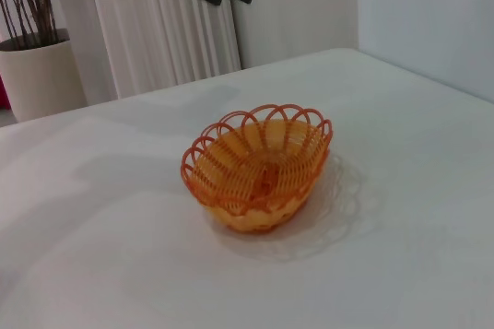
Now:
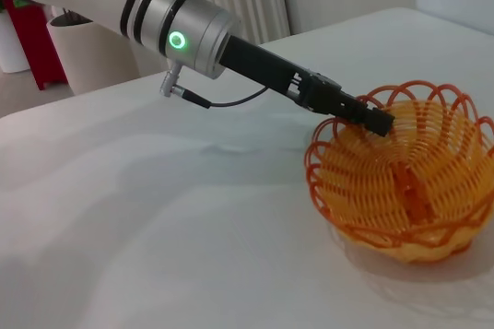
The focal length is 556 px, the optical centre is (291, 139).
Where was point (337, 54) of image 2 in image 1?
[285, 90]
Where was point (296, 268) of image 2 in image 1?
[239, 293]
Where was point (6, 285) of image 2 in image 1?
out of view
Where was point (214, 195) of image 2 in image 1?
[161, 224]
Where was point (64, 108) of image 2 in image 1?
[11, 135]
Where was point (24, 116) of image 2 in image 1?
out of view
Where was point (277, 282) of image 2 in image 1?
[220, 306]
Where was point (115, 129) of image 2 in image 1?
[63, 157]
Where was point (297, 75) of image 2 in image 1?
moved
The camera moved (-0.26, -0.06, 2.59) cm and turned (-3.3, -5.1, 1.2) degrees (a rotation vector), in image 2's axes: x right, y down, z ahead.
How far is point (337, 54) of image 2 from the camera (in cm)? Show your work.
In image 1: (285, 90)
Lens distortion: small
With the camera's turn undone = (285, 90) rotated by (3.3, 5.1, -1.2) degrees = (333, 57)
Parallax in x = 333 - 337 = -4 px, too small to triangulate
Estimated depth ≈ 69.3 cm
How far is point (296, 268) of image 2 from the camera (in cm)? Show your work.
In image 1: (239, 293)
Lens distortion: small
With the camera's turn undone = (239, 293) rotated by (3.3, 5.1, -1.2) degrees = (292, 259)
Parallax in y = 259 - 268 = -9 px, too small to triangulate
Estimated depth ≈ 35.5 cm
